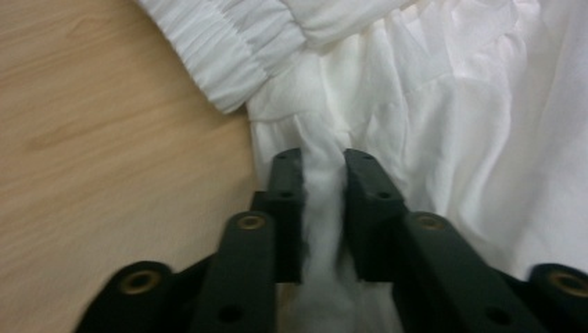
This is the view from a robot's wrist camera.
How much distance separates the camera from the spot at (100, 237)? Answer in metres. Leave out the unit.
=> 0.105
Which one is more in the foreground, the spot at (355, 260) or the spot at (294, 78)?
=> spot at (355, 260)
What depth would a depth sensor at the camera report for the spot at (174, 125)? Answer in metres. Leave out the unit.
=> 0.127
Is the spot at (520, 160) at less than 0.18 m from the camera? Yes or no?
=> yes
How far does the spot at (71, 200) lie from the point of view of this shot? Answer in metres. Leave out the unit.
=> 0.111
